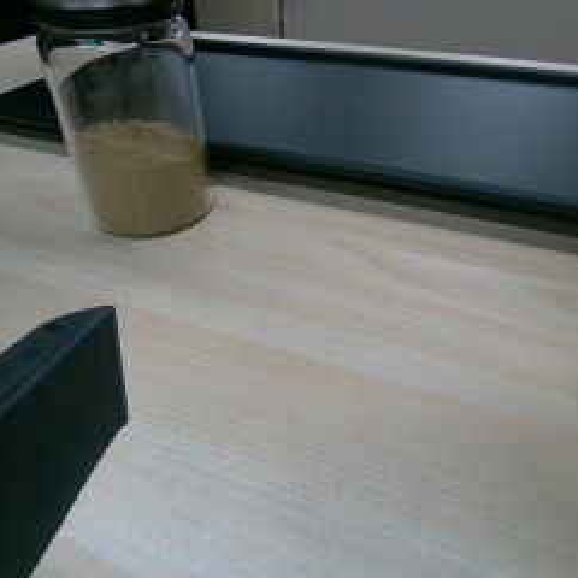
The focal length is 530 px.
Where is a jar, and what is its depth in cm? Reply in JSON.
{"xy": [114, 44], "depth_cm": 24.1}
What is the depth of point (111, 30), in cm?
23.7
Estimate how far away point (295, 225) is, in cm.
32.0
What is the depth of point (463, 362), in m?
0.221
